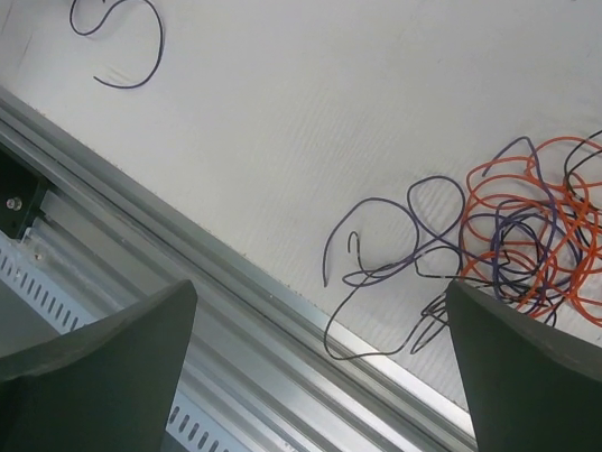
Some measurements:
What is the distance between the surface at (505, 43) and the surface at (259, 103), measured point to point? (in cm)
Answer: 18 centimeters
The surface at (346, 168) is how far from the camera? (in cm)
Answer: 32 centimeters
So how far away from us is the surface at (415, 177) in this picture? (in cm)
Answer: 31 centimeters
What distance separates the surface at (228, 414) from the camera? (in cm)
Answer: 35 centimeters
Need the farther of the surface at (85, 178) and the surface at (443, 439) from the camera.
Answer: The surface at (85, 178)
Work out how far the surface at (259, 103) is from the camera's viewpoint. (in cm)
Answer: 35 centimeters
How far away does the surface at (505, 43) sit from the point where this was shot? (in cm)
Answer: 29 centimeters
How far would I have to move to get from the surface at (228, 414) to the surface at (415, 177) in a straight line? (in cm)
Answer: 24 centimeters
